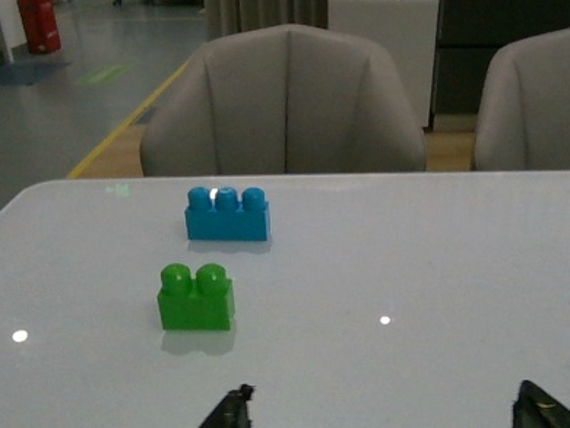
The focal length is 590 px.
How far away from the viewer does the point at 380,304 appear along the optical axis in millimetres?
577

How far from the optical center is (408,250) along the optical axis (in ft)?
2.216

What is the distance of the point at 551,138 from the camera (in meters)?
1.018

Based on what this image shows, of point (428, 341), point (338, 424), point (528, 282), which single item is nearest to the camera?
point (338, 424)

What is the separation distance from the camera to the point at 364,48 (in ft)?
3.312

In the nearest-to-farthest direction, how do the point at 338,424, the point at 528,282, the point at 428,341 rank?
the point at 338,424 < the point at 428,341 < the point at 528,282

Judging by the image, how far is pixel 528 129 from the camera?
1015 millimetres

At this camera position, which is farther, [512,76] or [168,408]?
[512,76]

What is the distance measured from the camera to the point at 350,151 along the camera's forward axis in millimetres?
1002

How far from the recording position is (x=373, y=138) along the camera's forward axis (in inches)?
38.04

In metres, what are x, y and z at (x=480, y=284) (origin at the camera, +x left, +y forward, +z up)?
(-0.207, 0.605, -0.074)

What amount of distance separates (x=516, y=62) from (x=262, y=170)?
1.565 ft

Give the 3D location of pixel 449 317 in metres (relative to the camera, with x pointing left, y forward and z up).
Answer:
(-0.160, 0.553, -0.100)

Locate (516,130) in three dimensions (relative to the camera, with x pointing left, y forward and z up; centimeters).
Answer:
(-39.7, 99.3, 14.2)

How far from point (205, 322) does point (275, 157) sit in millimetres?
547

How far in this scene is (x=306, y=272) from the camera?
0.638m

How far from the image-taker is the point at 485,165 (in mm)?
939

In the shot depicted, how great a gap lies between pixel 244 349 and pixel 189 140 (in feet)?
1.811

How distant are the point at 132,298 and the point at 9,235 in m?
0.247

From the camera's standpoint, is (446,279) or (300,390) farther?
(446,279)

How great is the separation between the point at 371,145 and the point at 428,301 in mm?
437

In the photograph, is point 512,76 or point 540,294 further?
point 512,76

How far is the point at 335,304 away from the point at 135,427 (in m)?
0.228
